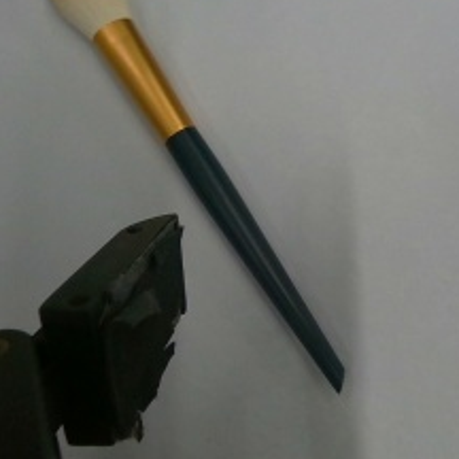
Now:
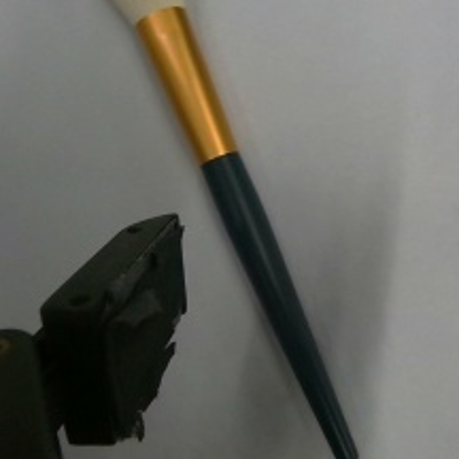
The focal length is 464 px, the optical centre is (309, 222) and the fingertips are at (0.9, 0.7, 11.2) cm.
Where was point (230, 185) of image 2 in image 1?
[197, 160]
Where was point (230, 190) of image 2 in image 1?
[197, 164]
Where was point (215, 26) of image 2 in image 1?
[161, 31]
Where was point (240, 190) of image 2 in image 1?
[207, 164]
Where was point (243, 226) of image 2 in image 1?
[219, 201]
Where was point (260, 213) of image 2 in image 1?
[231, 188]
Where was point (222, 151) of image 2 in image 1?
[181, 127]
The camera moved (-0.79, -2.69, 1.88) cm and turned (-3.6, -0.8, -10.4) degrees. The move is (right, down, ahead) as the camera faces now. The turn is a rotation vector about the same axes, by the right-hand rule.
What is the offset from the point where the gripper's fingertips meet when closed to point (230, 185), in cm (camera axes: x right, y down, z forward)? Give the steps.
In image 1: (197, 160)
Lens distortion: small
Corrected for the turn = (197, 160) rotated by (3.6, 0.8, 10.4) degrees = (218, 112)
Disparity in y = 112 - 185 = -73 px
Pixels from centre = 112 - 222 = -110 px
Depth = (focal length * move down - pixels from centre * move ahead) / disparity = (464 * (-2.69) - (-110) * 1.88) / (-73) = (-1248.16 - (-206.8)) / (-73) = -1041.36 / (-73) = 14.3 cm
Right of the camera = (x - centre x) * depth / focal length = (230 - 309) * 14.3 / 464 = -2.4 cm
Down from the camera = (y - centre y) * depth / focal length = (185 - 222) * 14.3 / 464 = -1.1 cm
From the fingertips = (right, down, depth) - fingertips = (-2.4, -1.1, 14.3) - (0.9, 0.7, 11.2) = (-3.3, -1.8, 3.1) cm
Between the fingers? no
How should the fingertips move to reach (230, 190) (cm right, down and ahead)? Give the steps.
In image 1: (197, 164)
Lens distortion: small
Corrected for the turn = (197, 164) rotated by (3.6, 0.8, 10.4) degrees = (218, 116)
Disparity in y = 116 - 190 = -74 px
Pixels from centre = 116 - 222 = -106 px
Depth = (focal length * move down - pixels from centre * move ahead) / disparity = (464 * (-2.69) - (-106) * 1.88) / (-74) = (-1248.16 - (-199.28)) / (-74) = -1048.88 / (-74) = 14.2 cm
Right of the camera = (x - centre x) * depth / focal length = (230 - 309) * 14.2 / 464 = -2.4 cm
Down from the camera = (y - centre y) * depth / focal length = (190 - 222) * 14.2 / 464 = -1.0 cm
From the fingertips = (right, down, depth) - fingertips = (-2.4, -1.0, 14.2) - (0.9, 0.7, 11.2) = (-3.3, -1.7, 3.0) cm
Between the fingers? no
